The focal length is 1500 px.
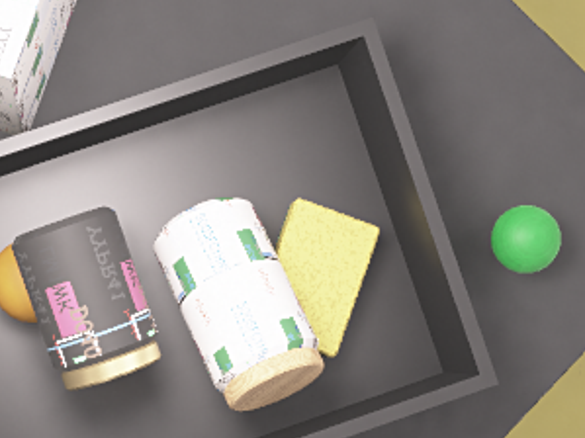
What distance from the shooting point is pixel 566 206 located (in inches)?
51.78

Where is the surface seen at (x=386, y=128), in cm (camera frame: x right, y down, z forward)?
(7.4, -7.1, 120.4)

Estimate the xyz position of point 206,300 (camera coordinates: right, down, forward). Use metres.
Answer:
(-0.066, 0.062, 1.151)

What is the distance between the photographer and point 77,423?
1237 mm

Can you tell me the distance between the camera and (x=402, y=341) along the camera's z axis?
1282 mm

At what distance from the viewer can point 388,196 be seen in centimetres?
127.2

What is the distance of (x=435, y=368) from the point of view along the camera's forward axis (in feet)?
4.213

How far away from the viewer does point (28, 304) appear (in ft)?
3.851

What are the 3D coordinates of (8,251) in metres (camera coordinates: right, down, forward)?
(-0.226, 0.025, 1.184)

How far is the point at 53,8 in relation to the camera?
3.601ft

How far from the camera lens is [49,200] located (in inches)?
49.21

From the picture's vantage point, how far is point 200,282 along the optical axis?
1.155m
